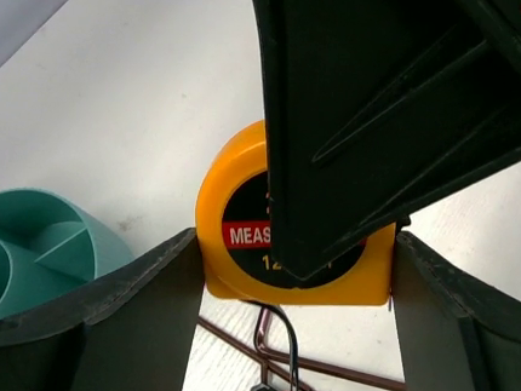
In order to align with the yellow tape measure, should the arm translate left or right? -> left
how far left or right do the fingers have to go to be in line with the teal container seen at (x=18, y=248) -> left: 19.4 cm
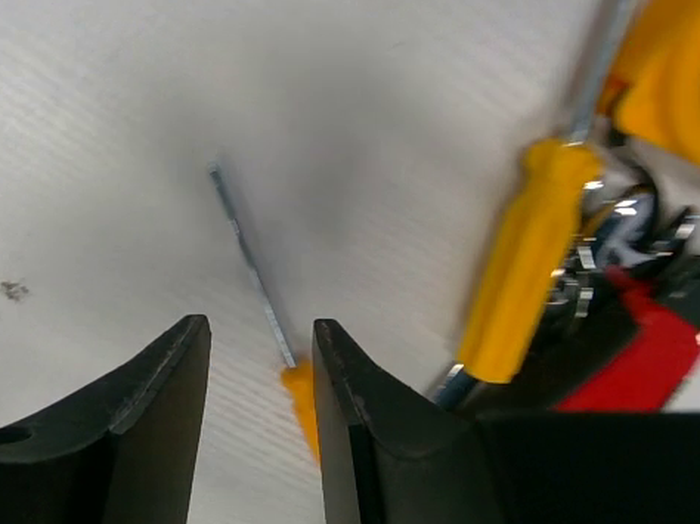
In order to align with the yellow tape measure, should the arm translate left or right? -> right
how far left or right do the fingers have to go to be in line with the yellow-handled screwdriver seen at (x=541, y=220) -> right: 7.0 cm
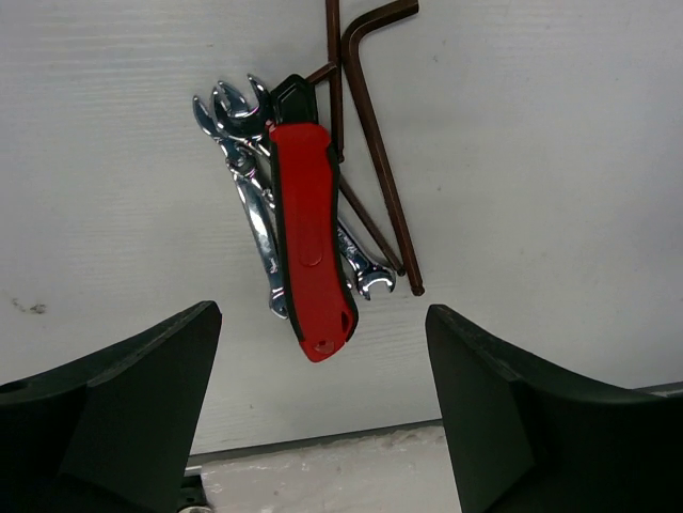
In order to align with the hex key seen at (x=354, y=74), should the arm translate left or right? -> right
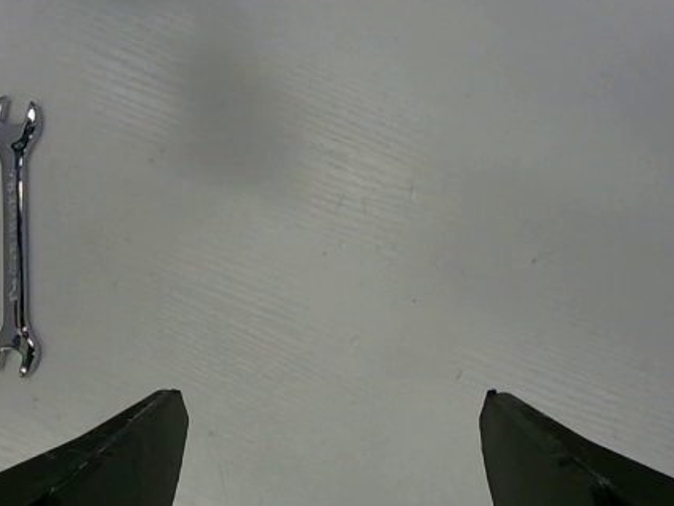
In order to align with the wrench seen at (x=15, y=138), should the arm translate left or right? -> left
